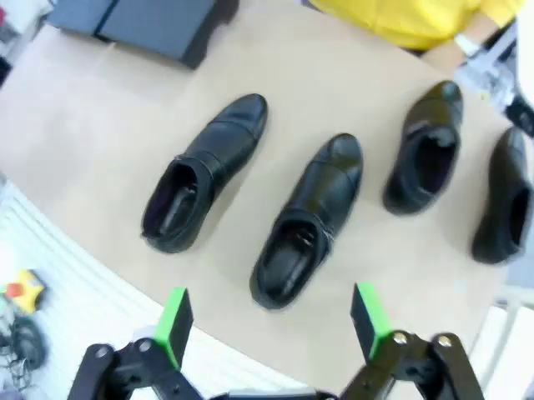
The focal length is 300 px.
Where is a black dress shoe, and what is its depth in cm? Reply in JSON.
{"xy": [201, 175], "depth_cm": 35.9}
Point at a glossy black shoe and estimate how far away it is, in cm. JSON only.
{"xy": [429, 150], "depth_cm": 37.7}
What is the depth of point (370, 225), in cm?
43.8
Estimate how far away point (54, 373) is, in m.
0.545
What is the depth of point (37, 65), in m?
0.525
